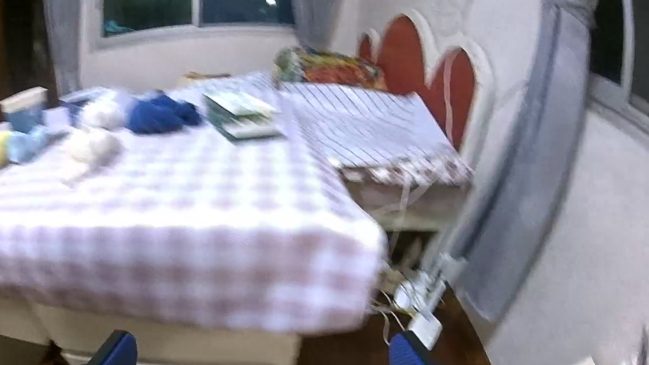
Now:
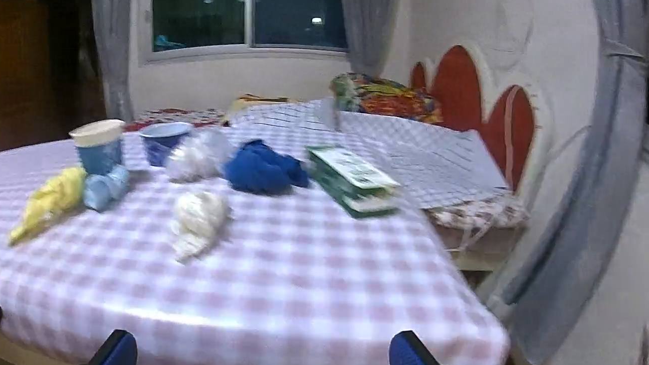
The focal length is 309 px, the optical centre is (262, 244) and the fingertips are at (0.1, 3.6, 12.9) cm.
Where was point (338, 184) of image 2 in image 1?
[221, 116]
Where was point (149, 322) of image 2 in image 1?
[31, 229]
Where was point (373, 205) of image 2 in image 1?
[249, 129]
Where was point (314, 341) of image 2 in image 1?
[157, 231]
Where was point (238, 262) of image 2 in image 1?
[111, 180]
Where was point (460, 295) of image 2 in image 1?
[330, 196]
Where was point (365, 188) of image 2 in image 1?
[241, 115]
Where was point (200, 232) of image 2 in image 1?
[83, 159]
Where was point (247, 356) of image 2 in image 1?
[100, 250]
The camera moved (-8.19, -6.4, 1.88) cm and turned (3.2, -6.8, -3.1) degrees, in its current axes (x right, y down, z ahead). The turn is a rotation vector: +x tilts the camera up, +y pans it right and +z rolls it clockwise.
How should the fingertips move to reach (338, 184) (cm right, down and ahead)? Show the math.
Match in image 1: (221, 116)
Lens distortion: too large to triangulate
Depth by eye: about 32.2 cm
Right of the camera: about 8.3 cm
Down from the camera: about -6.4 cm
Offset = (right, down, depth) - fingertips = (8.3, -6.4, 32.2) - (0.1, 3.6, 12.9) = (8.2, -10.0, 19.3) cm
Between the fingers? no
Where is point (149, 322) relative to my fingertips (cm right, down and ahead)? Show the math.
Match in image 1: (31, 229)
Lens distortion: too large to triangulate
Depth by eye: about 19.8 cm
Right of the camera: about -7.8 cm
Down from the camera: about 5.4 cm
Offset = (right, down, depth) - fingertips = (-7.8, 5.4, 19.8) - (0.1, 3.6, 12.9) = (-7.9, 1.8, 6.9) cm
Between the fingers? no
